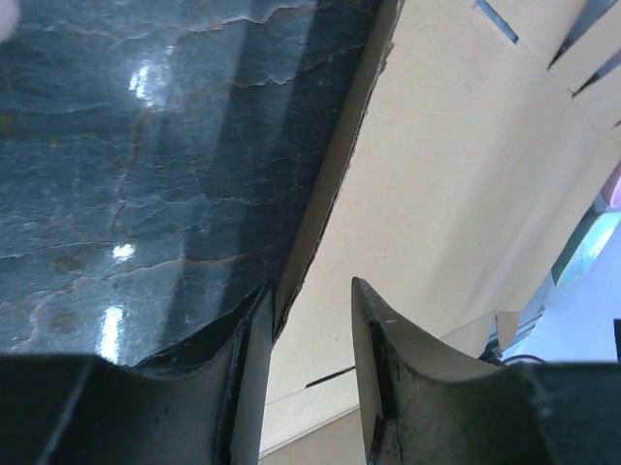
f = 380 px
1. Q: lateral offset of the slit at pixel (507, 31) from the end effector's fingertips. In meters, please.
right: 0.11
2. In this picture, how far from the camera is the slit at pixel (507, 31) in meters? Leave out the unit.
0.21
